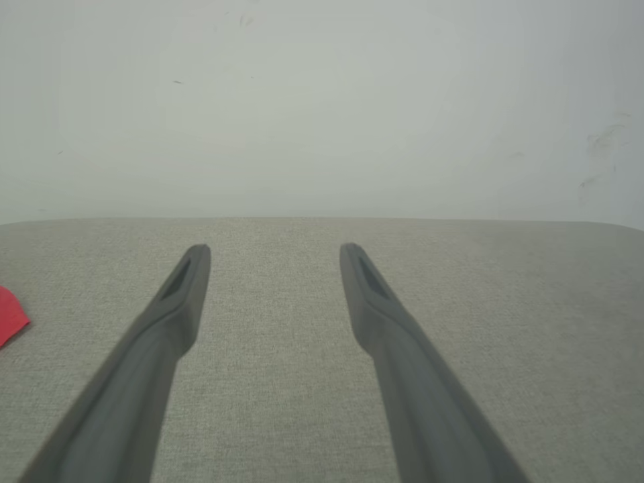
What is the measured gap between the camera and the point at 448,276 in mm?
370

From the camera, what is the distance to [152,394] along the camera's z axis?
6.3cm

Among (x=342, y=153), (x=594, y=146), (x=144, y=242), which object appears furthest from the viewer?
(x=594, y=146)

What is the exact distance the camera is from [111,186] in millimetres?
539

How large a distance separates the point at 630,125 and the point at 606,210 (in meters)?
0.198

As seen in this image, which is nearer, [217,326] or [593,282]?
[217,326]

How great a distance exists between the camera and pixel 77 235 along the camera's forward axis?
14.49 inches

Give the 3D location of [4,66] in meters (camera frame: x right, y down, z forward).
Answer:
(-0.476, -0.263, 0.415)

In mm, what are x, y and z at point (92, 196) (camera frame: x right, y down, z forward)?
(-412, -81, 541)

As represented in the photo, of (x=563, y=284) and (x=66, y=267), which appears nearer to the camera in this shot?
(x=66, y=267)

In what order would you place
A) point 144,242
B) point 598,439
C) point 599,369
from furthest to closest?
point 144,242 > point 599,369 > point 598,439

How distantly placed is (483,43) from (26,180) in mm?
816

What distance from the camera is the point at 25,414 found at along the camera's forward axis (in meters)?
0.182

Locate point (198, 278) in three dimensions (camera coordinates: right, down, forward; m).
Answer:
(-0.034, 0.010, 0.088)

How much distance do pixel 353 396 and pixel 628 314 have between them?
318 millimetres

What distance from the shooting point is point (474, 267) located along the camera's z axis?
1.298 ft

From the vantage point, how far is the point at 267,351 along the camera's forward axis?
251 mm

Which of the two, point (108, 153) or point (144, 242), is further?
point (108, 153)

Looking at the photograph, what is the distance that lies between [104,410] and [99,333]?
23.7 cm

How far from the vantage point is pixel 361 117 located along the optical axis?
0.576 metres

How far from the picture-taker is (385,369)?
7.2cm

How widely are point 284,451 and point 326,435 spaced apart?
0.028m

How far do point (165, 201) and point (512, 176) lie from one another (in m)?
0.692
